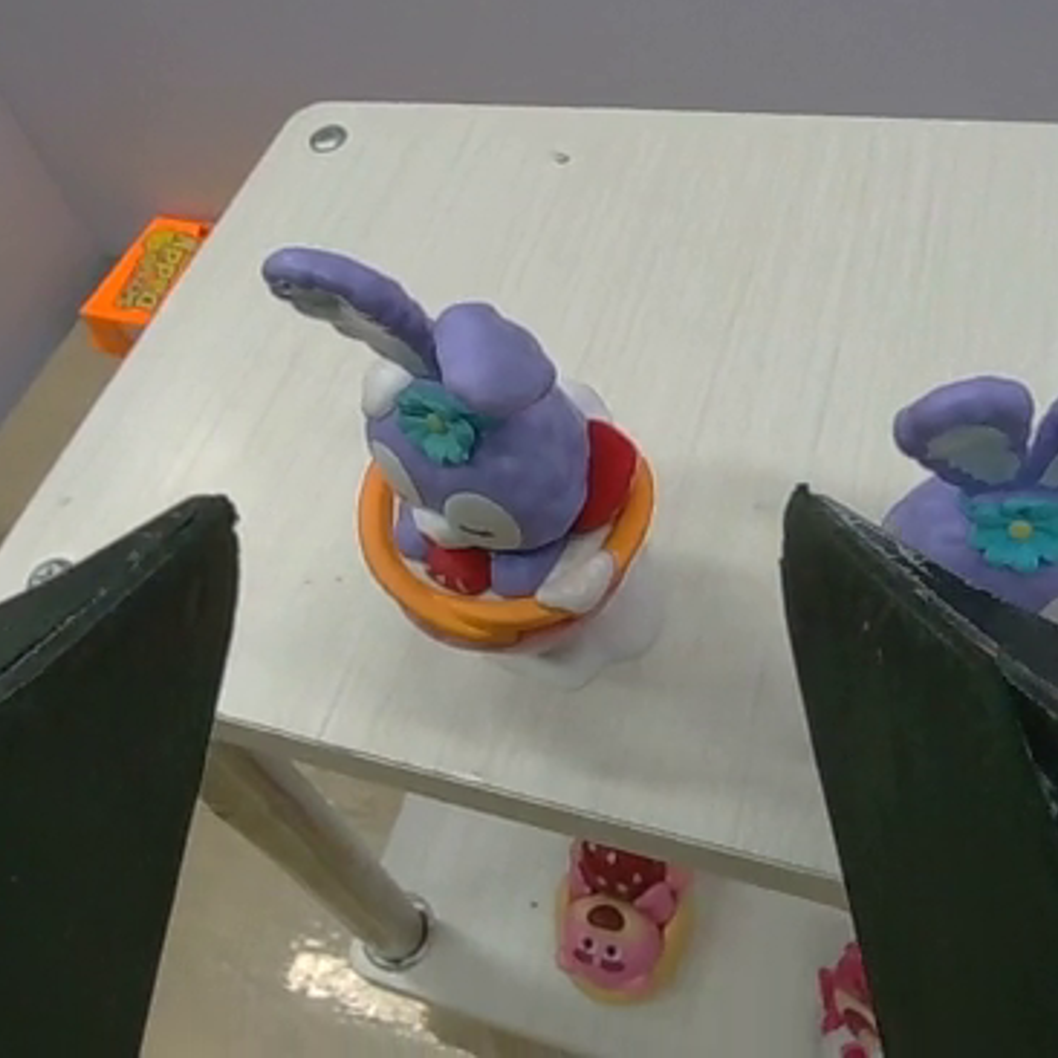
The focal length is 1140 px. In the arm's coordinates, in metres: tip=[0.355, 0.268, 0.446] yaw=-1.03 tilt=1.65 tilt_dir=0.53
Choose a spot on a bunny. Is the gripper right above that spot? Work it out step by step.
Bunny: at (501, 466)
Going straight down, the gripper lands at: (503, 518)
Error right in the picture: about -0.002 m
Error up in the picture: about 0.015 m
Picture right, in the arm's axes = (cos(yaw), sin(yaw)) = (cos(-1.03), sin(-1.03)) = (0.515, -0.857)
Picture up, in the arm's axes = (-sin(yaw), cos(yaw)) = (0.857, 0.515)
Move = error right * picture right + error up * picture up = -0.002 * (0.515, -0.857) + 0.015 * (0.857, 0.515) = (0.012, 0.009) m
New position = tip + move = (0.355, 0.268) + (0.012, 0.009) = (0.367, 0.277) m
Distance to move = sqrt(0.012^2 + 0.009^2) = 0.015 m
Lined up (within 0.02 m)? 0.015 < 0.02, so yes
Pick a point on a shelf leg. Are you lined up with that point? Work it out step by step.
Shelf leg: at (255, 796)
Going straight down, the gripper lands at: (503, 518)
Error right in the picture: about -0.123 m
Error up in the picture: about 0.055 m (measured in the arm's xy plane; from this camera angle, the point appears below the landing spot)
Picture right, in the arm's axes = (cos(yaw), sin(yaw)) = (cos(-1.03), sin(-1.03)) = (0.515, -0.857)
Picture up, in the arm's axes = (-sin(yaw), cos(yaw)) = (0.857, 0.515)
Move = error right * picture right + error up * picture up = -0.123 * (0.515, -0.857) + 0.055 * (0.857, 0.515) = (-0.016, 0.134) m
New position = tip + move = (0.355, 0.268) + (-0.016, 0.134) = (0.339, 0.402) m
Distance to move = sqrt((-0.016)^2 + 0.134^2) = 0.135 m
Lined up (within 0.02 m)? 0.135 >= 0.02, so no
